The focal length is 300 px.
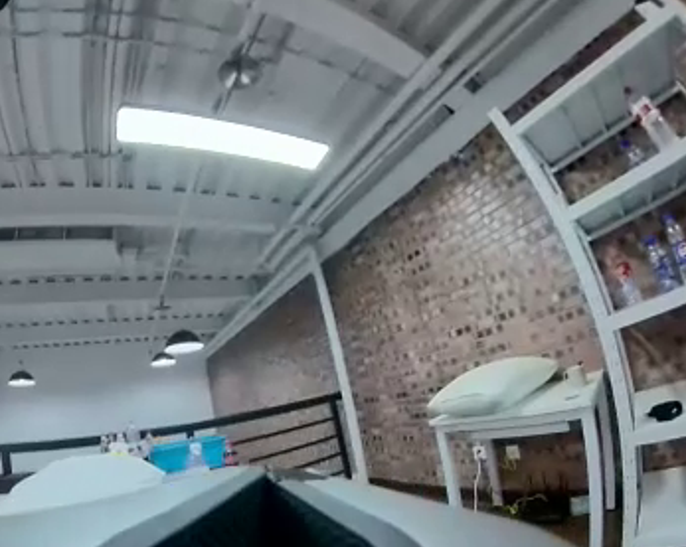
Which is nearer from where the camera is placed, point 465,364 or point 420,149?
point 465,364

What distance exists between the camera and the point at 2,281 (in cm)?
230.7

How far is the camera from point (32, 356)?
352.1 centimetres

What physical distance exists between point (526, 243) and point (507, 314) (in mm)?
449

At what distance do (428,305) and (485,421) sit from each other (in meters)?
1.116

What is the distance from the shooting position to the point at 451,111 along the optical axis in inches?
87.11

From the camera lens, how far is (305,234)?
3024 mm

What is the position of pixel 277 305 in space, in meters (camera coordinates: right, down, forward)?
(-0.898, 0.434, 4.079)

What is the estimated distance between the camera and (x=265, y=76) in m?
1.810

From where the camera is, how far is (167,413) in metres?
4.741

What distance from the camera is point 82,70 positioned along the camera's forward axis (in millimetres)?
1194

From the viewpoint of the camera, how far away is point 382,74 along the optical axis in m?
2.081

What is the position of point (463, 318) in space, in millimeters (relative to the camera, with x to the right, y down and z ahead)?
(849, 299, 2087)

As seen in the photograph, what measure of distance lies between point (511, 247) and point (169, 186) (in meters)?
2.701

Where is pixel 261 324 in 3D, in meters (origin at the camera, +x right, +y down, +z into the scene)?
(-1.243, 0.791, 4.463)

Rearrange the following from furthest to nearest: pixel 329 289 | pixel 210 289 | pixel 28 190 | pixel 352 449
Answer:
1. pixel 210 289
2. pixel 329 289
3. pixel 352 449
4. pixel 28 190

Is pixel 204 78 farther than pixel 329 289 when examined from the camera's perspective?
No

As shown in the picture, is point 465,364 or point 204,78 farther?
point 465,364

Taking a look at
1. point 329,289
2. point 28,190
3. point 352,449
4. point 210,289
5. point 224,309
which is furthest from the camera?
point 224,309

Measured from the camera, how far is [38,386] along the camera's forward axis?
133.79 inches

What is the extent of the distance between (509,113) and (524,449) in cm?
209.5

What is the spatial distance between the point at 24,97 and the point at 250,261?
2.854m

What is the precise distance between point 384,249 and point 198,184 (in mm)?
1767
